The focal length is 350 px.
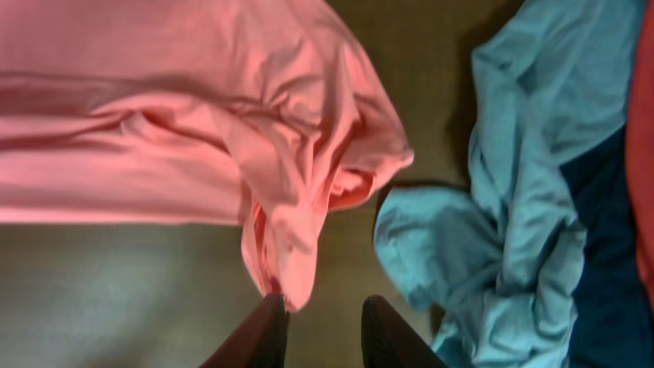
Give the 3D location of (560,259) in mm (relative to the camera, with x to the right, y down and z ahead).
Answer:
(183, 59, 273)

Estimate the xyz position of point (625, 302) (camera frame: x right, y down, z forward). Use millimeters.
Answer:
(271, 108, 317)

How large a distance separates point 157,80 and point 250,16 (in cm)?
12.0

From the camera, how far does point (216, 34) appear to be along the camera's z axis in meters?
0.350

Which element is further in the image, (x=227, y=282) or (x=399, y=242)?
(x=227, y=282)

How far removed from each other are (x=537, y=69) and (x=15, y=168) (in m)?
0.531

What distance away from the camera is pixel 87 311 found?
45.1cm

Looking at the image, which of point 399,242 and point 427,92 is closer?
point 427,92

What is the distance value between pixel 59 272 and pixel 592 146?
0.614 m

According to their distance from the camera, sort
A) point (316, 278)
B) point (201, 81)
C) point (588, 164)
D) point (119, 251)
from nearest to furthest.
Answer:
point (588, 164), point (201, 81), point (316, 278), point (119, 251)

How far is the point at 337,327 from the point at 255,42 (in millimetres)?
316

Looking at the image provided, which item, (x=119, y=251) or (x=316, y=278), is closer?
(x=316, y=278)

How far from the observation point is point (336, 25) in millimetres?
325

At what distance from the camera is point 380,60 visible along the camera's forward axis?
32.9 centimetres

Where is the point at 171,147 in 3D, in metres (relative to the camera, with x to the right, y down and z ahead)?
(-0.166, -0.038, 0.369)

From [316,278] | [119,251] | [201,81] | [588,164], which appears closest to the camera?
[588,164]

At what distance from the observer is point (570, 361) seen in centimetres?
33.4

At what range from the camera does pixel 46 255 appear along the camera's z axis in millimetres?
444

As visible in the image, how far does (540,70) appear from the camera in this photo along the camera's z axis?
28.4 cm

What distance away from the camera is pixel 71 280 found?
44.5 cm

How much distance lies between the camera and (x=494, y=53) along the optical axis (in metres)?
0.289

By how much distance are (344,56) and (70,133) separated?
0.306 m

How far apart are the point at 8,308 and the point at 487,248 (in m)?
0.619
